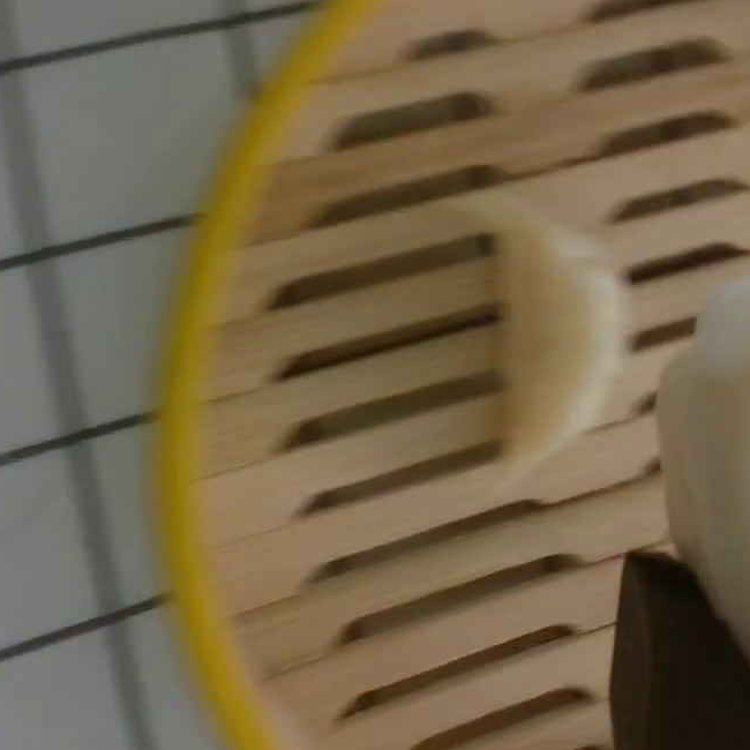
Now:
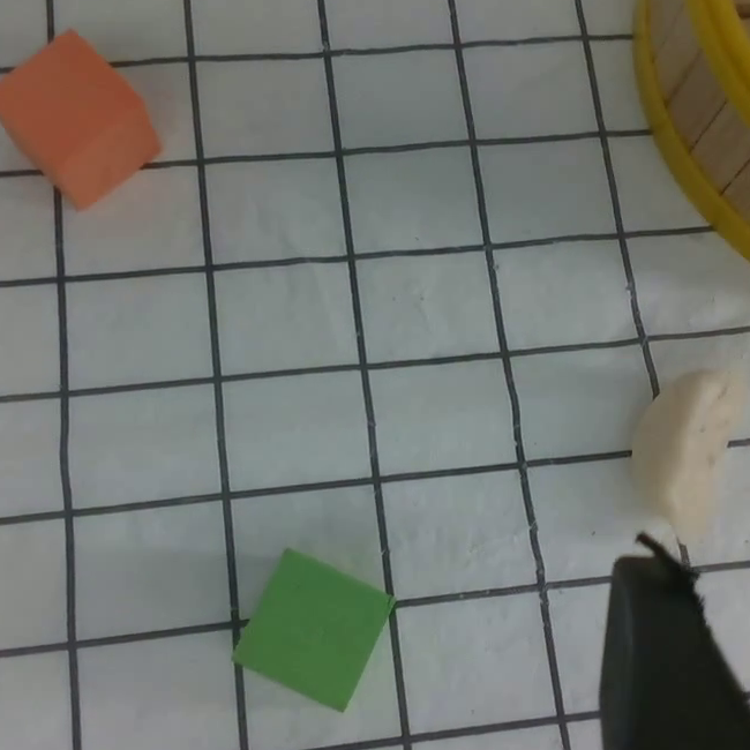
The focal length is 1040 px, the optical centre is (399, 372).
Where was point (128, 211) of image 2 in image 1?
out of view
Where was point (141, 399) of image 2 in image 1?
out of view
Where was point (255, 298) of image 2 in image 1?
out of view
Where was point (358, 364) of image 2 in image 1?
out of view
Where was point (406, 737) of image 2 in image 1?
out of view
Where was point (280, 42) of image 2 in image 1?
out of view
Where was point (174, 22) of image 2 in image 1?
out of view
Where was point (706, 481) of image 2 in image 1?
out of view
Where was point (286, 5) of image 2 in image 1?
out of view
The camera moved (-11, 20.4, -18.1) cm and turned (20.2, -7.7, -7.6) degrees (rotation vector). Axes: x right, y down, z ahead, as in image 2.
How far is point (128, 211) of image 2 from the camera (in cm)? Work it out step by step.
Match in image 1: out of view, so can't triangulate
Depth ≈ 36.1 cm
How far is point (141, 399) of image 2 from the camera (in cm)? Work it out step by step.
Match in image 1: out of view, so can't triangulate
Depth ≈ 34.2 cm
